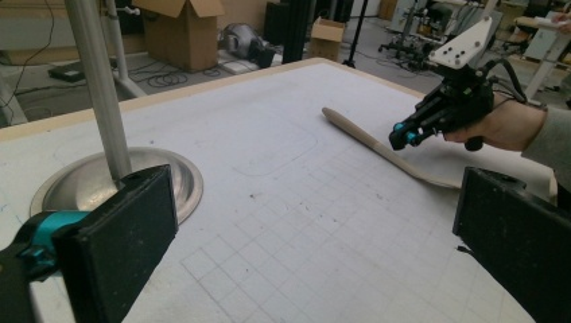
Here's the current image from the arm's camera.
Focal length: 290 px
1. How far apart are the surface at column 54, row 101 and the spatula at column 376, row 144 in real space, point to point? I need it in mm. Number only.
1837
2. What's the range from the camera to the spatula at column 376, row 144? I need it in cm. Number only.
42.0
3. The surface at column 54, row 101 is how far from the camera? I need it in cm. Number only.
158.0
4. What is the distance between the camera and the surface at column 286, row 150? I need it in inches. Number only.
15.5
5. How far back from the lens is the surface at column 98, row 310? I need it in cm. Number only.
5.4
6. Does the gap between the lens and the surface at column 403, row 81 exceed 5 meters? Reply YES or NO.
NO.
